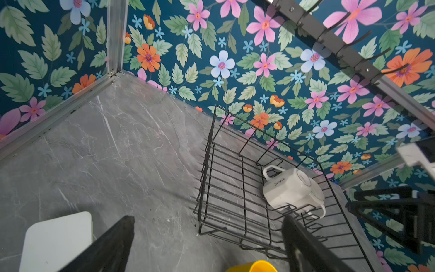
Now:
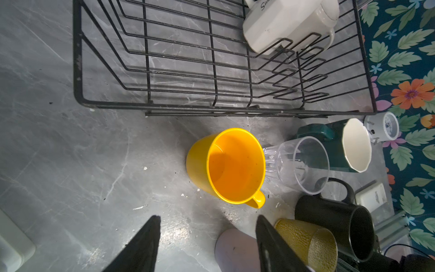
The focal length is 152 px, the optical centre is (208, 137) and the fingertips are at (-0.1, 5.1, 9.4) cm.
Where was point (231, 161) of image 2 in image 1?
out of view
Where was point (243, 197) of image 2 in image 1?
out of view
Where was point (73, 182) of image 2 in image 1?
out of view
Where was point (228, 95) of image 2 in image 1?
[253, 233]
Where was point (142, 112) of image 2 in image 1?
[195, 230]
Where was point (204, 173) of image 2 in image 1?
out of view
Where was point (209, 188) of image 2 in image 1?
out of view
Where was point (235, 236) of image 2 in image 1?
out of view
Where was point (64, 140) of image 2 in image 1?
[147, 237]
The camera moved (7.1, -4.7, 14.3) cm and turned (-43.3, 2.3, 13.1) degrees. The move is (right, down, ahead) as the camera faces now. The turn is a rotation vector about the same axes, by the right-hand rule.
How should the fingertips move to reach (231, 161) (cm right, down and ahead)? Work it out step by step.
Match in image 1: out of view, so can't triangulate
Depth by eye: about 25.2 cm
Right of the camera: about 3.8 cm
Down from the camera: about 3.7 cm
From the fingertips = (right, down, depth) - fingertips = (3.8, 3.7, 25.2) - (-0.1, 5.1, 9.4) = (3.9, -1.4, 15.8) cm
Between the fingers? no
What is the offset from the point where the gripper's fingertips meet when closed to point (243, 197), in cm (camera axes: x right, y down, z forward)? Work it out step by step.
Match in image 1: out of view, so can't triangulate
Depth by eye: about 17.9 cm
Right of the camera: about 4.1 cm
Down from the camera: about 6.6 cm
From the fingertips = (right, down, depth) - fingertips = (4.1, 6.6, 17.9) - (-0.1, 5.1, 9.4) = (4.2, 1.5, 8.5) cm
Between the fingers? no
